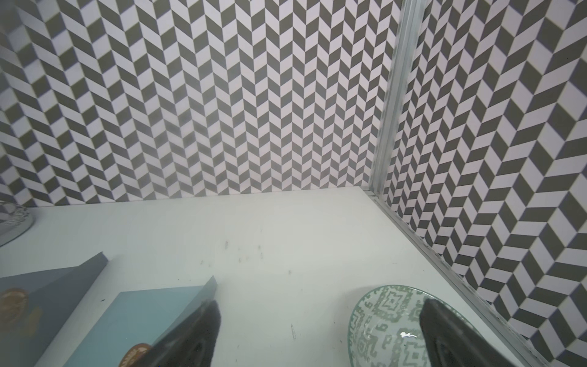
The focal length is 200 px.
Left or right of the claw is the light blue envelope near x=136, y=317?
Left.

In the wrist-mounted camera's picture, how far above or below the tool's aim does the light blue envelope near x=136, y=317 appear? (Unit: mm)
Down by 125 mm.

How far should the end effector advance along its axis to be level with the light blue envelope near x=136, y=317? (Unit: mm)
~77 mm.

